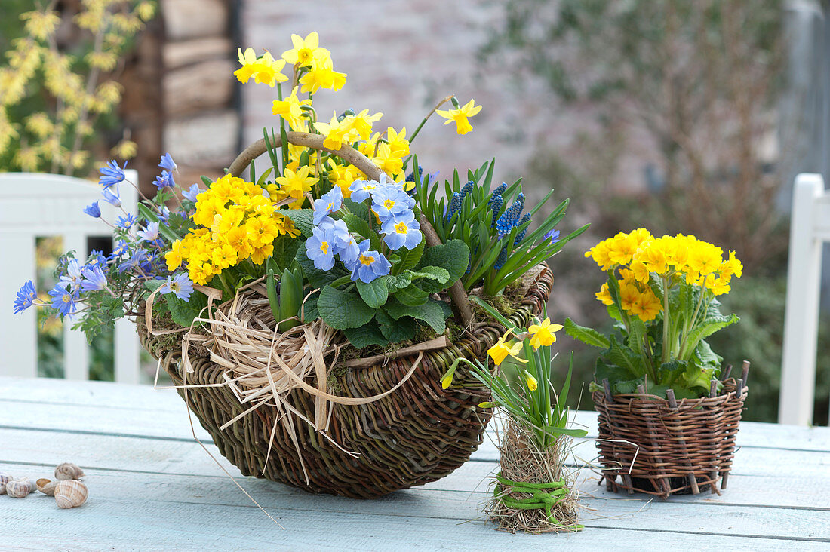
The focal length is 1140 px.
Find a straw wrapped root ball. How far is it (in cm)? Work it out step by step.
Location: (533, 486)
Opposite edges: (511, 420), (546, 532)
Span in pixels = √((546 - 511)² + (532 - 420)²) = 117 px
Real span ≈ 10.6 cm
Depth = focal length · real span / span in pixels = 1140 · 10.6 / 117 = 103.3 cm
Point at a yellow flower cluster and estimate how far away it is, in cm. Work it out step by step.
Location: (662, 263)
Opposite edges: (587, 256), (741, 265)
Span in pixels = √((741 - 587)² + (265 - 256)²) = 154 px
Real span ≈ 14.7 cm
Depth = focal length · real span / span in pixels = 1140 · 14.7 / 154 = 108.8 cm
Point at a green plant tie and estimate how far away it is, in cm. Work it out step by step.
Location: (536, 496)
Opposite edges: (495, 488), (583, 525)
Span in pixels = √((583 - 495)² + (525 - 488)²) = 95 px
Real span ≈ 8.7 cm
Depth = focal length · real span / span in pixels = 1140 · 8.7 / 95 = 104.4 cm
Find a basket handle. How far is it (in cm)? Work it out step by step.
Location: (370, 173)
Opposite edges: (259, 139), (471, 310)
Span in pixels = √((471 - 259)² + (310 - 139)²) = 272 px
Real span ≈ 24.2 cm
Depth = focal length · real span / span in pixels = 1140 · 24.2 / 272 = 101.4 cm
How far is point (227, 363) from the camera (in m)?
0.99
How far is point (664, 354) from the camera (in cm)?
111.3
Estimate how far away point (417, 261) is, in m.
1.00
